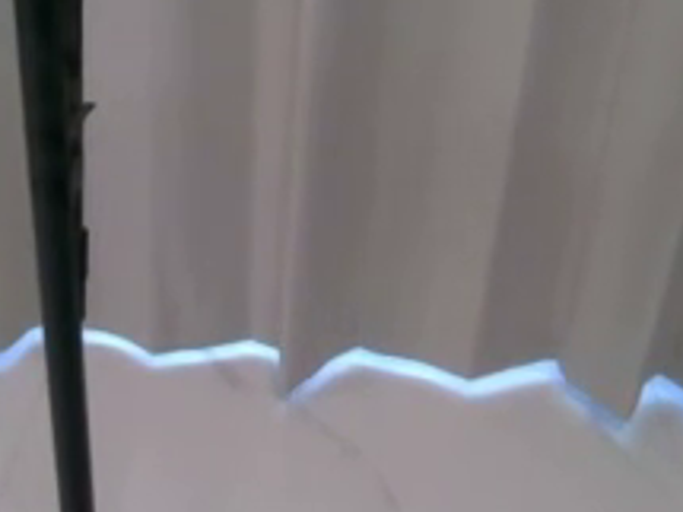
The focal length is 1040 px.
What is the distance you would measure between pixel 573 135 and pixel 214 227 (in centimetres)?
44.2

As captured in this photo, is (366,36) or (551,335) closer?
(366,36)

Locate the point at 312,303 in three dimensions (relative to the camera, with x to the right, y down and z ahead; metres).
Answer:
(-0.036, 0.061, 1.294)

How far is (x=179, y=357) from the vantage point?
53.49 inches

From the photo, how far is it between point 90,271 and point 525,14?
0.62m

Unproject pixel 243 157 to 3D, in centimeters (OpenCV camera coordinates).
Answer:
(-11.8, -11.7, 123.9)

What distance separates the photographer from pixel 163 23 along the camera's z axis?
114.7 cm

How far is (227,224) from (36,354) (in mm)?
313

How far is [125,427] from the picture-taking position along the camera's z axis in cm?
123.6

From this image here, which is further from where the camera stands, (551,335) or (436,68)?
(551,335)

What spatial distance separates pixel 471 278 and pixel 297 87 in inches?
13.38

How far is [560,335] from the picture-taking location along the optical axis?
1380 millimetres

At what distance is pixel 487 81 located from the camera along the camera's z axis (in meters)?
1.19

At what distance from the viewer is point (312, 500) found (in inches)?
46.02

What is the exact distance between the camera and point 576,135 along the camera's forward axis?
48.44 inches

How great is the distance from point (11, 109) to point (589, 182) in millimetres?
691

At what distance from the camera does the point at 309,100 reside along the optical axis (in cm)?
115.5

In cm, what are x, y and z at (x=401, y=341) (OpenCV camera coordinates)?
(8.0, 11.6, 138.6)

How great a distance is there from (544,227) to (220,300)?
1.370ft

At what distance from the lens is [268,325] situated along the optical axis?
133.9 cm
